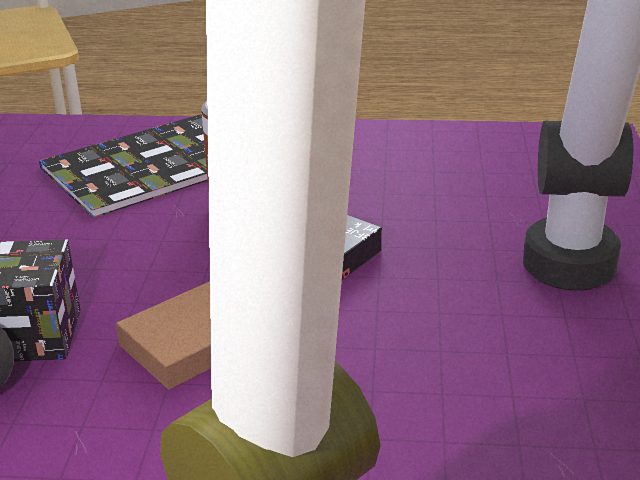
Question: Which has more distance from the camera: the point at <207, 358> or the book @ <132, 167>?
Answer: the book @ <132, 167>

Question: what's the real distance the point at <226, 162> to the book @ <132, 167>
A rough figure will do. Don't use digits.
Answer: seventy-seven centimetres

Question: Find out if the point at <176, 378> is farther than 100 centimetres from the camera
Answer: no

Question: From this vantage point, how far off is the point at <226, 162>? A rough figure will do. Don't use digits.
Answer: thirty-five centimetres

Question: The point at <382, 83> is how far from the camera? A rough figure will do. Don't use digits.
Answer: three hundred twenty-six centimetres

